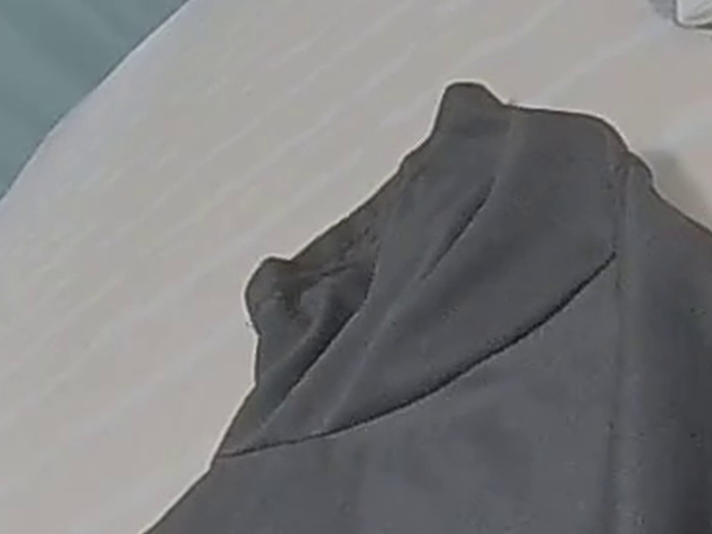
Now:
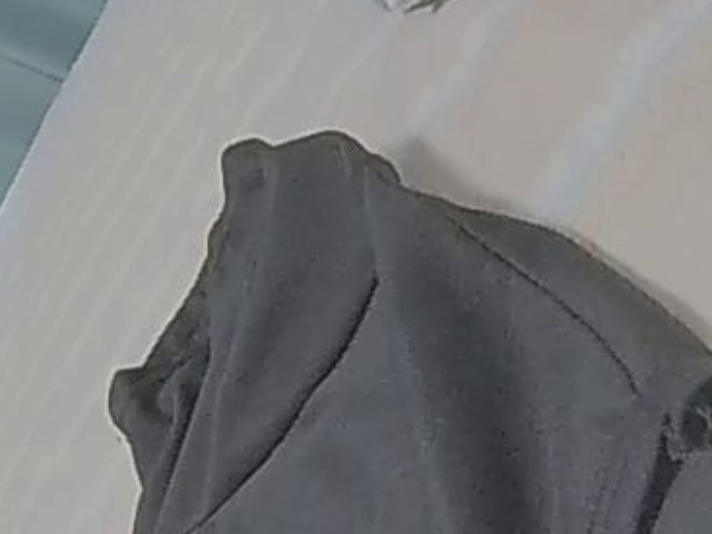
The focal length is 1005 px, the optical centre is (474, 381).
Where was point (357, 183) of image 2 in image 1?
[616, 179]
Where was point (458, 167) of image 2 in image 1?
out of view
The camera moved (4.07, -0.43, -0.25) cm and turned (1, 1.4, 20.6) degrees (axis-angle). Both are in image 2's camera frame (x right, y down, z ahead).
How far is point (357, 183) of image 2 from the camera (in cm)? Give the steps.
In image 1: (616, 179)
Lens distortion: small
With the camera's turn undone = (616, 179) rotated by (-1, -1.4, -20.6) degrees = (515, 165)
Parallax in x = 515 - 357 = 158 px
Pixels from centre = 515 - 474 = 41 px
Depth = (focal length * move right - pixels from centre * move ahead) / parallax = (1005 * 4.07 - 41 * (-0.25)) / 158 = (4090.35 - (-10.25)) / 158 = 4100.6 / 158 = 26.0 cm
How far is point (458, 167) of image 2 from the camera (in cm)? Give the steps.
In image 1: out of view, so can't triangulate
Depth by eye ≈ 27.1 cm
